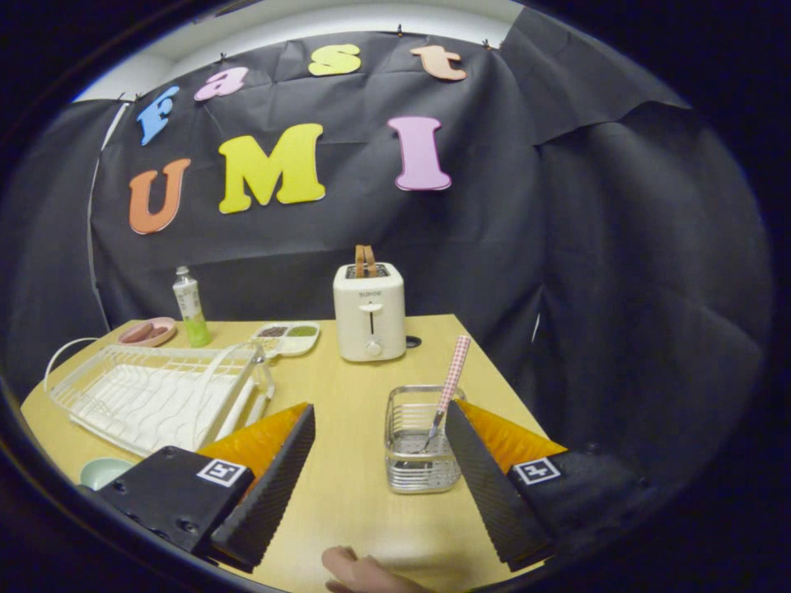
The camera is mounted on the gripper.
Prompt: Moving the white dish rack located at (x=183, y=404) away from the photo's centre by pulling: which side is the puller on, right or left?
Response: Left

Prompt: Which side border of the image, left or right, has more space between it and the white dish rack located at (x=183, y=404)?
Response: Right

